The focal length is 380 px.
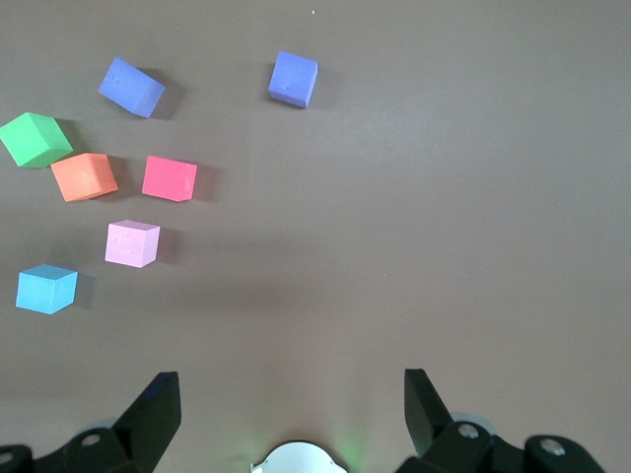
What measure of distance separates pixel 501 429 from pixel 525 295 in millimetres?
270

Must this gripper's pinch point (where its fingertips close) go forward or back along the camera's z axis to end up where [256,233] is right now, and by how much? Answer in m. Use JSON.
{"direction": "forward", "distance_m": 0.505}

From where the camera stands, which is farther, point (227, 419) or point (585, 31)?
point (227, 419)

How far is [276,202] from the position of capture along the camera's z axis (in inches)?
25.95

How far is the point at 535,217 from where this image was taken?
66.1 centimetres

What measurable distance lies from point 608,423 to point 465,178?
21.82 inches

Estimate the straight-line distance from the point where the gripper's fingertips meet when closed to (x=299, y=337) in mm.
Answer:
550

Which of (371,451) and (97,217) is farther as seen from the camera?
(371,451)

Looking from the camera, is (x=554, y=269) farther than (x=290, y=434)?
No

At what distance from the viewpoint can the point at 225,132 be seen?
0.641 metres

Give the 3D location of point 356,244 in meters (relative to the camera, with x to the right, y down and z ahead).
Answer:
(0.068, 0.012, 0.671)

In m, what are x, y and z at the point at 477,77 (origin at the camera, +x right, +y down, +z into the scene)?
(0.263, -0.265, 0.624)

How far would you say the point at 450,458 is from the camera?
3.62 inches

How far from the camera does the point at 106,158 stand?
646 mm

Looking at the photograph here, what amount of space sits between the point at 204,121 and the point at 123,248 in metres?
0.248

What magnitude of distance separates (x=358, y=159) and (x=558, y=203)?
1.172ft

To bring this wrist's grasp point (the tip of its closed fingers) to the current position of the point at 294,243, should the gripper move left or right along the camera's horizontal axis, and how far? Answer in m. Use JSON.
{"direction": "left", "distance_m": 0.030}

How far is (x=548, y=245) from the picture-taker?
0.669 meters

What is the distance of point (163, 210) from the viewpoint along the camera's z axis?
0.663 metres

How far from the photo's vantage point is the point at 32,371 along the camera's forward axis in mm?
713

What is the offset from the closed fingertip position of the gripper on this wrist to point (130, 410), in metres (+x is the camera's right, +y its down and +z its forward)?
(-0.048, -0.005, -0.045)

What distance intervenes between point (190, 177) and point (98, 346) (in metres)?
0.371

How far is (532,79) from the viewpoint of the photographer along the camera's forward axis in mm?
624

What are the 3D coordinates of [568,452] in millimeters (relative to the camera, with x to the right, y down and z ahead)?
(61, 52, 92)

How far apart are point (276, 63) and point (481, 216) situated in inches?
16.63
